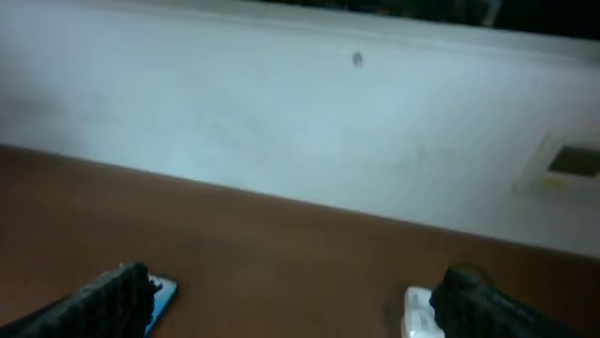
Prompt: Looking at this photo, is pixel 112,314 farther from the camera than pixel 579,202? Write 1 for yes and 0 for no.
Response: 0

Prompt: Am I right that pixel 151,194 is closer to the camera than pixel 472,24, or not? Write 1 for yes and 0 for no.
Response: 0

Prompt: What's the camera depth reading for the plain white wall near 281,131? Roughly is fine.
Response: about 62 cm

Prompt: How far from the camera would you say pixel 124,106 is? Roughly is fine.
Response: about 66 cm

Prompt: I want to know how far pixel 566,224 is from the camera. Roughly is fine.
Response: about 61 cm

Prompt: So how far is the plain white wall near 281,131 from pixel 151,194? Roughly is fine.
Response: about 35 cm

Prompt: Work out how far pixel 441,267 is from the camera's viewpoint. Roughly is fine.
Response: about 60 cm

